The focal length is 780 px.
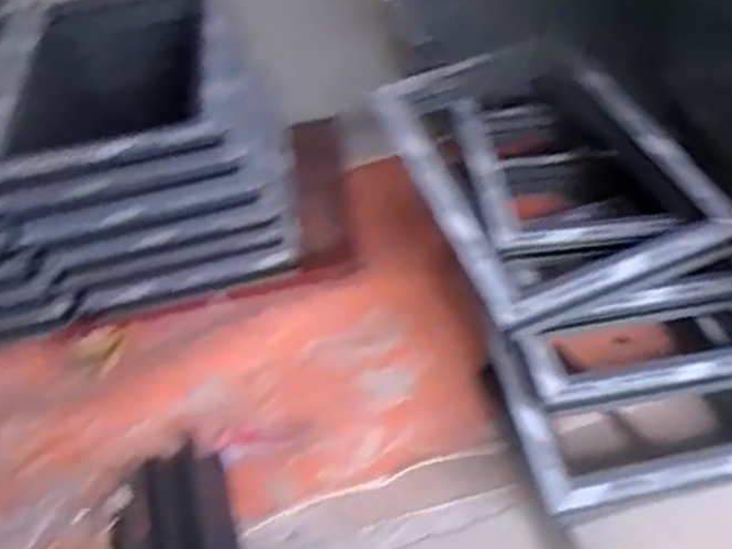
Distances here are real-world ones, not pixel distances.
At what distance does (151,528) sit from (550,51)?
146.3cm

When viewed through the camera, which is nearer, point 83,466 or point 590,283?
point 590,283

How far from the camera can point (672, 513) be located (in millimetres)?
1402

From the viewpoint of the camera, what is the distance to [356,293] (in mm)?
2190

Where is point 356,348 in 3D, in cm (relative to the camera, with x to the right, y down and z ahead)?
(-1.4, 19.6, 208.6)

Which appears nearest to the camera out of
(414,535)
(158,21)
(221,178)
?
(414,535)

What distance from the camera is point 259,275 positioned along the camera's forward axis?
2.158 m

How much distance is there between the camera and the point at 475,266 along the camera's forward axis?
5.107 ft

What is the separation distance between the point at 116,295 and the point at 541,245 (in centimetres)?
113.7

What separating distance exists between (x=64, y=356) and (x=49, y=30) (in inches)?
36.52

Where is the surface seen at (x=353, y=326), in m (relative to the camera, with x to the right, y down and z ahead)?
(-0.019, 0.143, 2.142)

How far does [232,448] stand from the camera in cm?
193.8

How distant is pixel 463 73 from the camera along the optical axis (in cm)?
211.5

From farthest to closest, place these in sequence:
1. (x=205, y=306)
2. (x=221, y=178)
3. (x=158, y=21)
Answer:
(x=158, y=21), (x=205, y=306), (x=221, y=178)

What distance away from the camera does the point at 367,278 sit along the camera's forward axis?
2249 millimetres

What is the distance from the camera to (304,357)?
211.5cm

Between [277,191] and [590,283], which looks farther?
[277,191]

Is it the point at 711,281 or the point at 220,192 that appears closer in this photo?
the point at 711,281

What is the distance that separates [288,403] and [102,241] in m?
0.569

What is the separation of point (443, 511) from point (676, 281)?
0.702 m

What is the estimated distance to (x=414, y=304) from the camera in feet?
7.106

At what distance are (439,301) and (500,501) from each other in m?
0.698

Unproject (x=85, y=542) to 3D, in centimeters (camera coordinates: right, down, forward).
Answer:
(-58.8, 59.3, 184.8)
